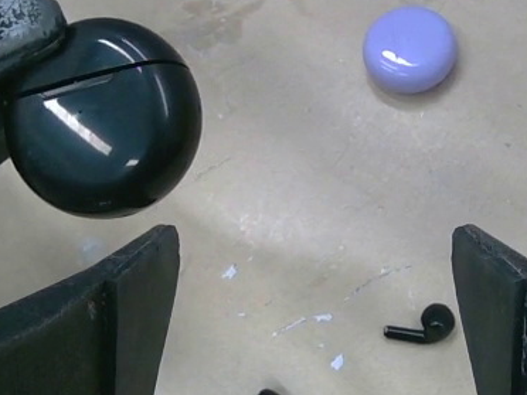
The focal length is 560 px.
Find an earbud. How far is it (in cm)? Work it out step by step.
Position in the image: (438, 320)
Opposite edges: (399, 340), (452, 315)
Span in pixels = sqrt((452 - 399)^2 + (340 - 315)^2) = 59 px
True span ≈ 2.7 cm
Distance = focal length * true span / span in pixels = 560 * 2.7 / 59 = 25.6 cm
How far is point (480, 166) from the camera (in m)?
0.282
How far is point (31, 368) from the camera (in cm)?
7.4
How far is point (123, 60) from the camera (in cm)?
13.1
